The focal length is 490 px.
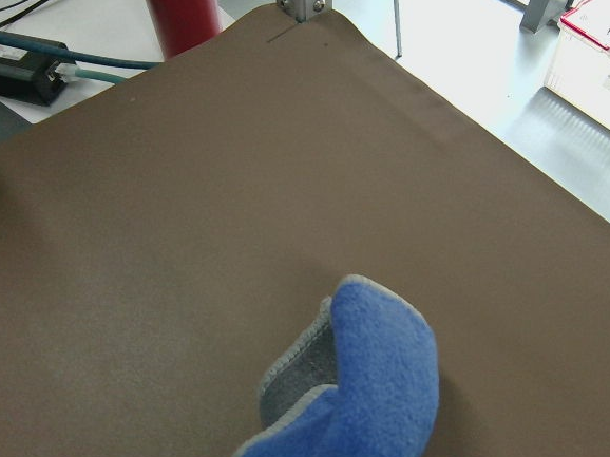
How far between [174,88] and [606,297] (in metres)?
0.294

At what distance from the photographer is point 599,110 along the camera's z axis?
4.607 feet

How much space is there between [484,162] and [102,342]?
24.0 cm

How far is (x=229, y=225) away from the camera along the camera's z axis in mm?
280

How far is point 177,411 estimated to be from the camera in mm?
226

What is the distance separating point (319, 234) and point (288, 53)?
6.07 inches

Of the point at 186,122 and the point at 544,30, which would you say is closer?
the point at 186,122

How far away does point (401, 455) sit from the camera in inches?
6.17

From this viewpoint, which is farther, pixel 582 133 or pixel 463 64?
pixel 463 64

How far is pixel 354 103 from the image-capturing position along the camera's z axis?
1.077ft

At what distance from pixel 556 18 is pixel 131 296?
1.887m

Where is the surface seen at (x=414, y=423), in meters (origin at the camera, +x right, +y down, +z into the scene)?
(0.037, 0.067, 0.166)

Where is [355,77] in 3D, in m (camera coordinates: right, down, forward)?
(0.035, -0.105, 0.341)

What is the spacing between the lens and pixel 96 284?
0.261m

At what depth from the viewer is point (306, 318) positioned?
24.9cm

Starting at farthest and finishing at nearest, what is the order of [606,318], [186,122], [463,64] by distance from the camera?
[463,64], [186,122], [606,318]

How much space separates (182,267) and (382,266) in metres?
0.109

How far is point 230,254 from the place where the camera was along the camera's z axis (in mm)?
269

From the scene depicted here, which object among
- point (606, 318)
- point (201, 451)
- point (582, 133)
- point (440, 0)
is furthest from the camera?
point (440, 0)

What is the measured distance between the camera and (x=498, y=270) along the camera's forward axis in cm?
26.1

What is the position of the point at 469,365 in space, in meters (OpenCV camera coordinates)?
(0.080, 0.067, 0.235)

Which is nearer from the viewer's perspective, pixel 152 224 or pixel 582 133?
pixel 152 224

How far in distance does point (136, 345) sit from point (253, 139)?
0.144 meters
